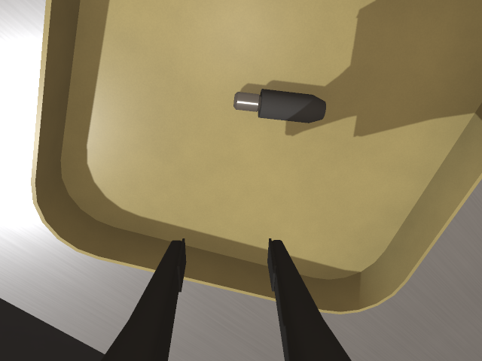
the plug left-right relation to gripper	right
end effector centering move for the point at x=416, y=289	142 mm to the right, 104 mm down
TCP vertical move in camera frame for the plug	up
approach-axis distance from the jaw tips to the plug	64 mm
EE-frame delta to the point at x=261, y=326	25 mm to the right, 141 mm down, 84 mm forward
the tray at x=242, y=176 fingertip range	80 mm
the point at x=416, y=289 depth from viewpoint	263 mm
